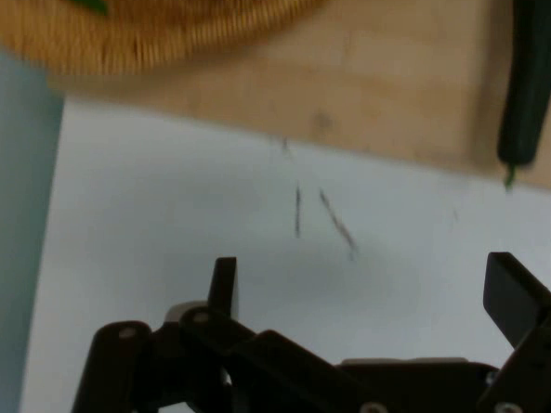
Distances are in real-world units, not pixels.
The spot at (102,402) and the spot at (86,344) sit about 27.0 cm from each other.
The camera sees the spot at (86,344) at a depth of 35.6 cm.
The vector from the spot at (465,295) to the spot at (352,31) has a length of 16.6 cm.
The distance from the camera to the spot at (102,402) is 10.5 cm.
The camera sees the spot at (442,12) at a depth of 32.6 cm.
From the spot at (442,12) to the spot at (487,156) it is 8.7 cm.
